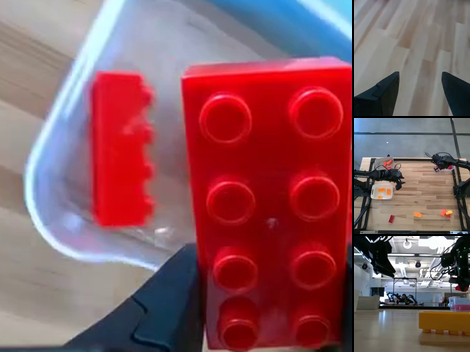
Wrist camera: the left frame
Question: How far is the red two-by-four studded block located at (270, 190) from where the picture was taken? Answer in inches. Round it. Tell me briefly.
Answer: Depth: 3 inches.

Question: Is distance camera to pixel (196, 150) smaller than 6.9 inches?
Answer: yes

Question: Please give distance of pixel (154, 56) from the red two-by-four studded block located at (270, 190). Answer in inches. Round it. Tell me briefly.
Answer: roughly 6 inches

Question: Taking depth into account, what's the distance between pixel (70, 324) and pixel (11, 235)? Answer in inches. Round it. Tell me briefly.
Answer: Best guess: 2 inches.

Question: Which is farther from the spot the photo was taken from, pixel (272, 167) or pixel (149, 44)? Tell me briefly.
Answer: Pixel (149, 44) is more distant.

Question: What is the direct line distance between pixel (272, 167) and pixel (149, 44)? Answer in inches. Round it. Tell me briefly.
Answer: Roughly 6 inches in a straight line.

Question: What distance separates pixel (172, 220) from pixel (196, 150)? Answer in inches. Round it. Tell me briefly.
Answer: Straight line: 6 inches.

